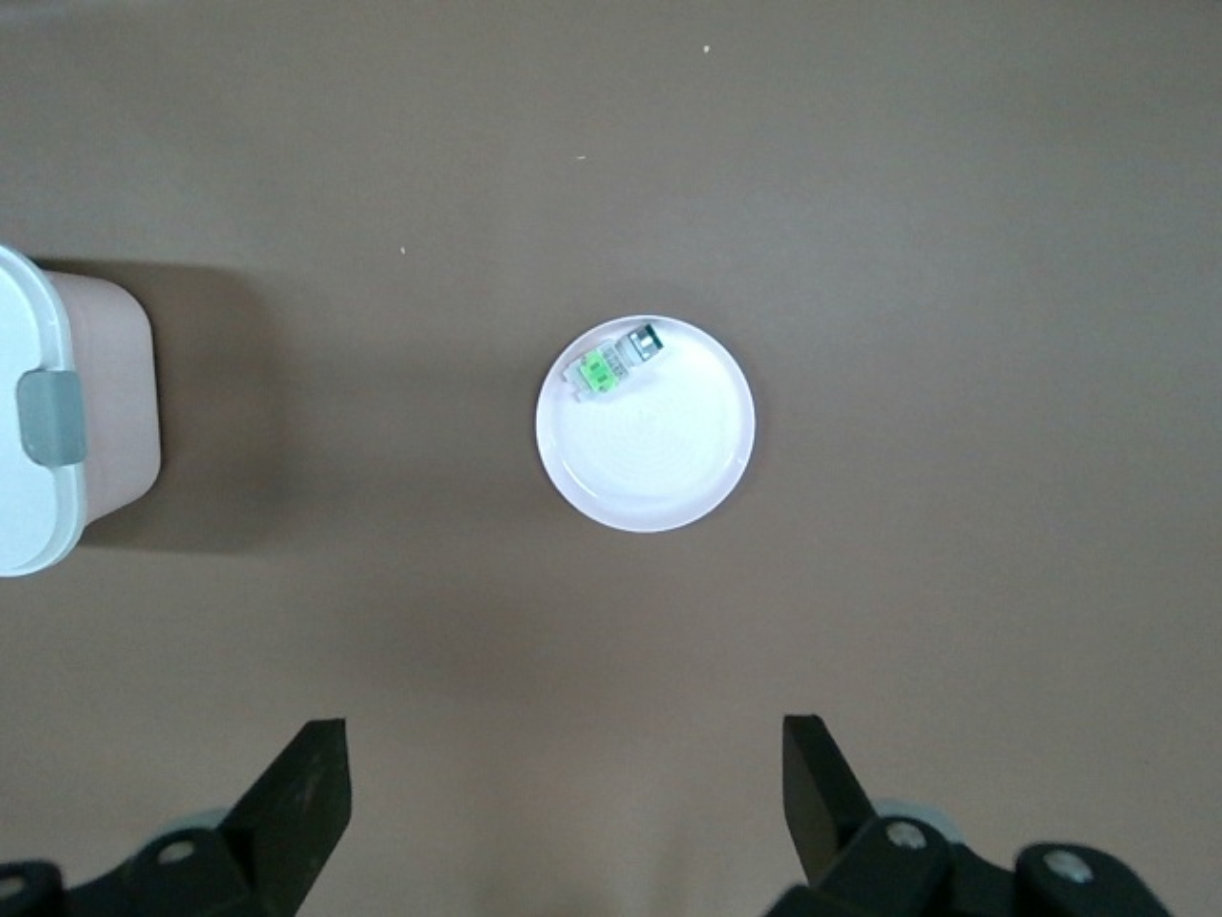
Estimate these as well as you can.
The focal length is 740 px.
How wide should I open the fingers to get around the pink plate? About 18.6 cm, judging by the image.
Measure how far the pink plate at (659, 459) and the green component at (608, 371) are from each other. Best guess: 9.4 cm.
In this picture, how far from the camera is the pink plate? Roughly 64.6 cm from the viewpoint.
